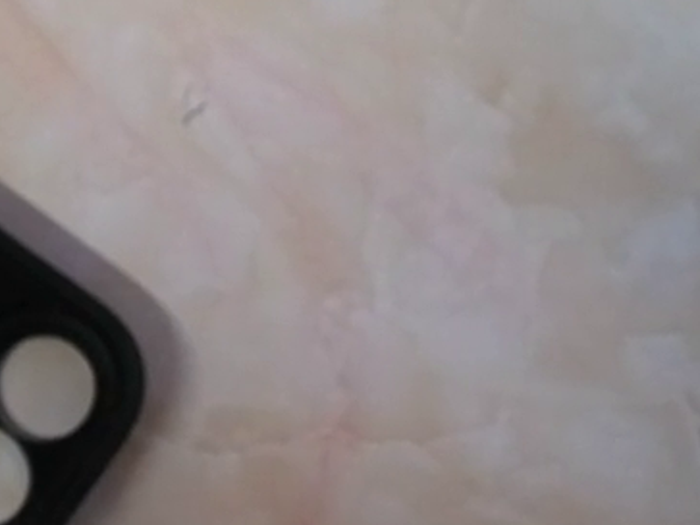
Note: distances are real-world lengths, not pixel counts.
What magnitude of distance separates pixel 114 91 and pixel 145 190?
0.018 metres

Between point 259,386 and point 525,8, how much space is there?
8.7 cm

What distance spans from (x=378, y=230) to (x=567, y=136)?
41 mm

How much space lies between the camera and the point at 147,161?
0.532ft

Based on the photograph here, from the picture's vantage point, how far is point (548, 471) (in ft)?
0.553

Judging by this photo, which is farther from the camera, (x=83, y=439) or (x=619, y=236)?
(x=619, y=236)

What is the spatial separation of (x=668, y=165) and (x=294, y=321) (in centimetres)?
7.8

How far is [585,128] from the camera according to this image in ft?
0.596

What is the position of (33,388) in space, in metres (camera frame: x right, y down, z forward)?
(-0.050, 0.020, 0.151)

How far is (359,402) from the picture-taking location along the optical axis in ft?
0.535

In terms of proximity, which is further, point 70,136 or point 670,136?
point 670,136

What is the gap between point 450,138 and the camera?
0.175 metres

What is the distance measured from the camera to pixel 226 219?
0.163 m

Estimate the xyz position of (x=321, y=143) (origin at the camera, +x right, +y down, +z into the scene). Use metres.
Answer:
(-0.005, -0.020, 0.169)

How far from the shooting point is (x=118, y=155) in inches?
6.35

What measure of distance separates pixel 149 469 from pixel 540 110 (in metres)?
0.095

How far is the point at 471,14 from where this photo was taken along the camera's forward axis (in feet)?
0.592

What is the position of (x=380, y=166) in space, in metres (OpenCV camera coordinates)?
(0.005, -0.017, 0.171)

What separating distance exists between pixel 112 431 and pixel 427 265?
0.197 feet

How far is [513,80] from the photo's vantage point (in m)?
0.180
